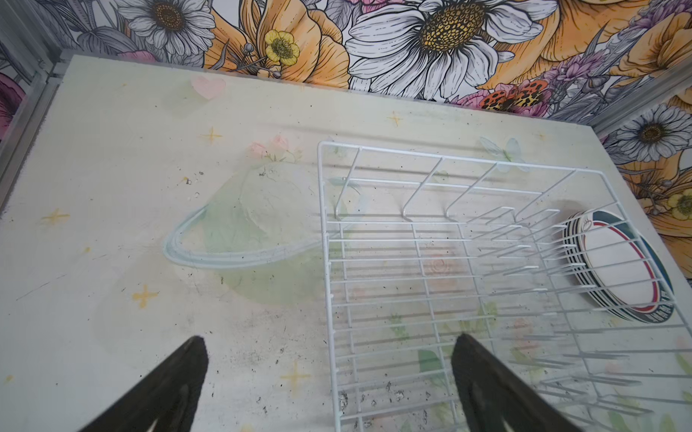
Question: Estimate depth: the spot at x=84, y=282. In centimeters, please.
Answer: Depth: 25.4cm.

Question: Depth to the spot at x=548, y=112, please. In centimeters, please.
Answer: I'd say 66.6cm.

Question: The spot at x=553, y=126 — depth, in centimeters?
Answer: 64.2cm or so.

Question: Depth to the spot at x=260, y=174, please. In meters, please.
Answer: I'd say 0.363m.

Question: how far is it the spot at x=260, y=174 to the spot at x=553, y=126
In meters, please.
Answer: I get 0.703m.

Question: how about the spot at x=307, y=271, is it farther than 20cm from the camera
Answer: yes

